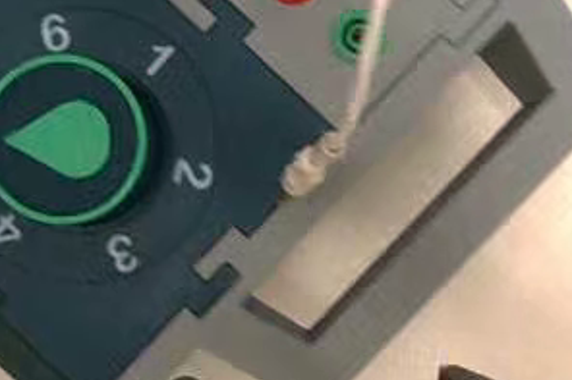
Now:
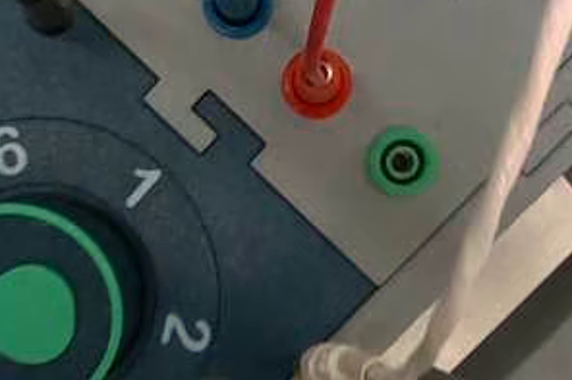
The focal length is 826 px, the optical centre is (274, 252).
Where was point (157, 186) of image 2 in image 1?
[171, 59]
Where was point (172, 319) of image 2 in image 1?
[182, 163]
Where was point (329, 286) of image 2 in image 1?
[302, 132]
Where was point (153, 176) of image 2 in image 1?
[168, 51]
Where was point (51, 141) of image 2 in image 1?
[89, 25]
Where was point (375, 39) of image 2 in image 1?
out of view
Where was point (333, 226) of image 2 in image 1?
[307, 87]
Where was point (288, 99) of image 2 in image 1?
out of view
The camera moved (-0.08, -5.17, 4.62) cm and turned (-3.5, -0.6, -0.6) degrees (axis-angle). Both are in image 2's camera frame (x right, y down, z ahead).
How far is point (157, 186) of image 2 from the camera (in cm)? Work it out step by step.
Same point in image 1: (171, 59)
Lens distortion: small
Corrected for the turn = (171, 59) rotated by (3.5, 0.6, 0.6) degrees = (180, 4)
Parallax in y = 4 − 186 = -182 px
Pixels from centre = 4 − 252 = -248 px
Depth = (focal length × move down − pixels from centre × move ahead) / parallax = (826 × (-5.17) − (-248) × 4.62) / (-182) = (-4270.42 − (-1145.76)) / (-182) = -3124.66 / (-182) = 17.2 cm
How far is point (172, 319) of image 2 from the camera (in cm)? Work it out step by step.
Same point in image 1: (182, 163)
Lens distortion: small
Corrected for the turn = (182, 163) rotated by (3.5, 0.6, 0.6) degrees = (191, 111)
Parallax in y = 111 − 319 = -208 px
Pixels from centre = 111 − 252 = -141 px
Depth = (focal length × move down − pixels from centre × move ahead) / parallax = (826 × (-5.17) − (-141) × 4.62) / (-208) = (-4270.42 − (-651.42)) / (-208) = -3619 / (-208) = 17.4 cm
